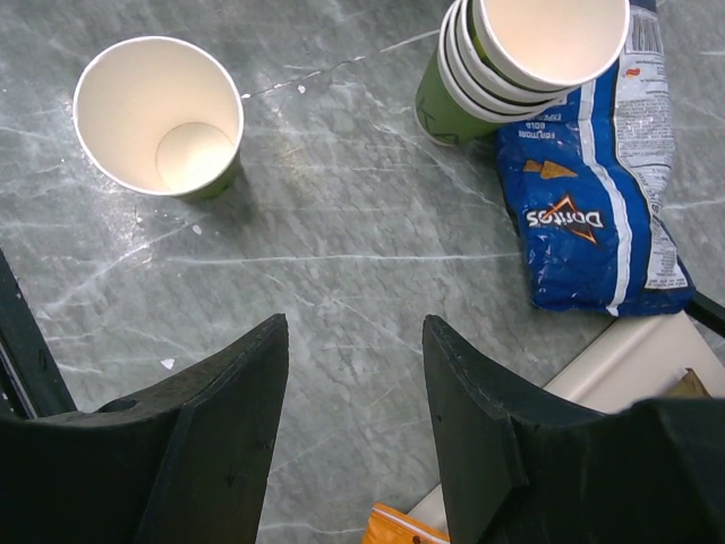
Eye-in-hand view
Depth of pixel 369,525 from the viewer in cm? 31.9
Pixel 176,452 to pixel 391,273, how far in cm? 31.9
How far is pixel 252,442 to pixel 235,441 in cm? 1.4
the depth at pixel 235,441 in cm? 9.2
In this picture, how far from the camera is pixel 696,380 in cm? 37.1
